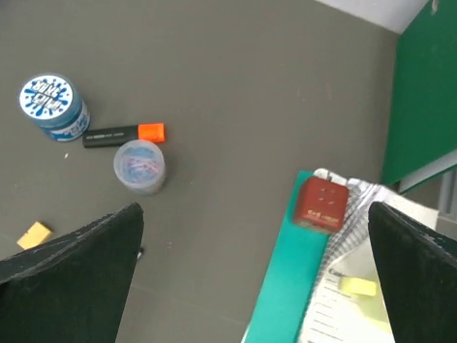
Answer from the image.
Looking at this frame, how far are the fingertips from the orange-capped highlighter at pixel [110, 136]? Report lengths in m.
Approx. 0.41m
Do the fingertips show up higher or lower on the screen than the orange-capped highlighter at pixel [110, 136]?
Lower
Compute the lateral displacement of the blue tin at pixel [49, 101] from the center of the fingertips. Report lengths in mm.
251mm left
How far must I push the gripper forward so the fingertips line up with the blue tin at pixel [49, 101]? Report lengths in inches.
Approx. 10in
